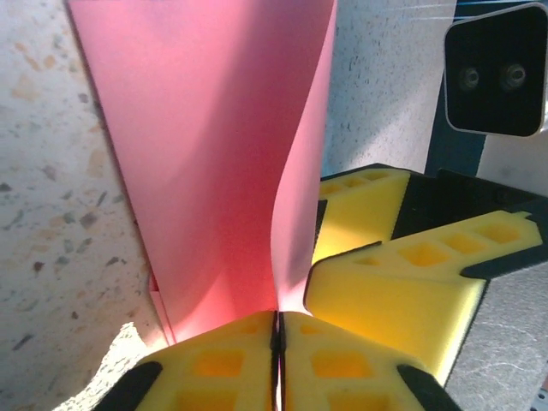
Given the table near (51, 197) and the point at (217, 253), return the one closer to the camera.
The table near (51, 197)
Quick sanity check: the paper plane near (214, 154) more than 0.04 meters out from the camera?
Yes
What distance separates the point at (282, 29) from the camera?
0.09 meters
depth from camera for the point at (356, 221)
0.14 meters
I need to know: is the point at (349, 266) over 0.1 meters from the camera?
No
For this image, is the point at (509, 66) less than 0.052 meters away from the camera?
No
